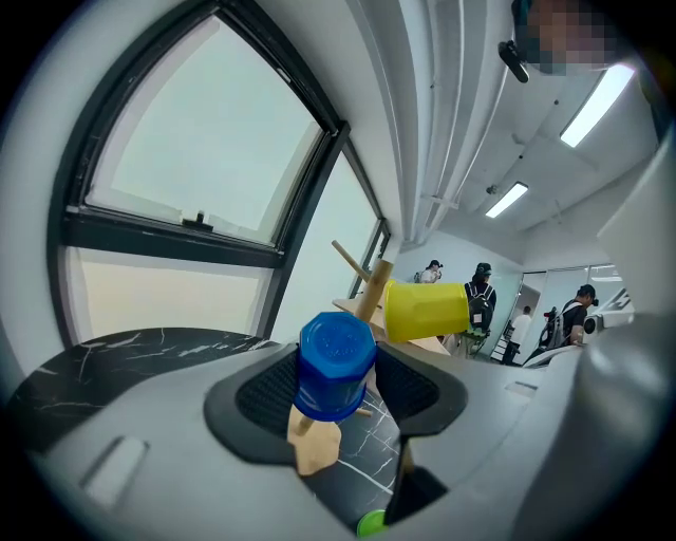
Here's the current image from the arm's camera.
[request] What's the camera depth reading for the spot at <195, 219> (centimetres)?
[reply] 44.9 cm from the camera.
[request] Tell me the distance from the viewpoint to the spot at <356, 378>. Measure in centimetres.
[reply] Close to 7.7 cm.
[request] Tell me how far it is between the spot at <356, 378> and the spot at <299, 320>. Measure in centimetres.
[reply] Close to 142.2 cm.
